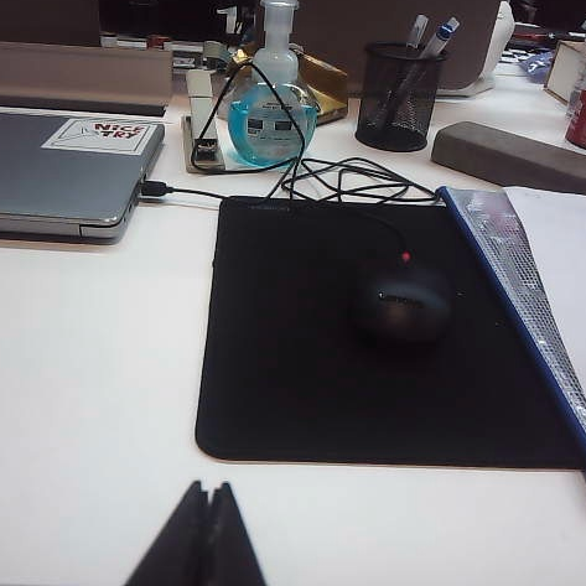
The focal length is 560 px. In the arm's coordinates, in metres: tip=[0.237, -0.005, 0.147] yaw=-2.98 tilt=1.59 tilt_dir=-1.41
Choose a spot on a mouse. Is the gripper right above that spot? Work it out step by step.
Mouse: at (402, 300)
Going straight down, the gripper lands: below the image
Offset right in the image ~ 0.093 m
Offset up in the image ~ 0.225 m
Image right, in the arm's axes = (cos(yaw), sin(yaw)) = (cos(-2.98), sin(-2.98)) = (-0.987, -0.161)
Image up, in the arm's axes = (-sin(yaw), cos(yaw)) = (0.161, -0.987)
Move = offset right * image right + offset up * image up = 0.093 * (-0.987, -0.161) + 0.225 * (0.161, -0.987) = (-0.056, -0.237) m
Target = tip + move = (0.237, -0.005) + (-0.056, -0.237) = (0.181, -0.242) m
Length of the move = sqrt((-0.056)**2 + (-0.237)**2) = 0.244 m
Lined up (within 0.02 m)? 0.244 >= 0.02, so no
